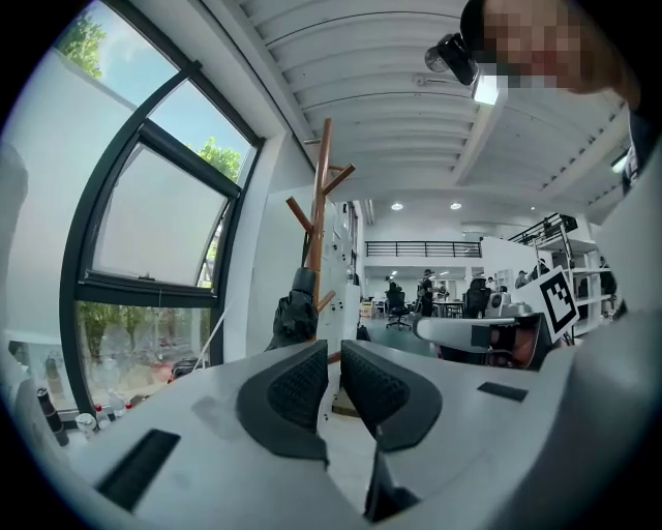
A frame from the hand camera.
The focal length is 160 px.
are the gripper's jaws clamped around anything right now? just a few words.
no, they're empty
What is the depth value of the pole at 319,207? Round it. Answer in a sentence.
Judging by eye, the pole at 319,207 is 34 cm from the camera.
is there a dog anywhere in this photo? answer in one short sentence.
no, there's no dog in view.
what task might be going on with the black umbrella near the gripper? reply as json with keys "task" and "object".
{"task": "hanging an umbrella on a coat rack or taking it off", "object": "black umbrella"}
The pole at 319,207 to the umbrella at 295,316, how far? Round it. Answer in a sentence.
distance from the pole at 319,207 to the umbrella at 295,316 is roughly 24 cm
What's the camera depth reading for the umbrella at 295,316? Round it. Answer in a sentence.
Judging by eye, the umbrella at 295,316 is 23 cm from the camera.
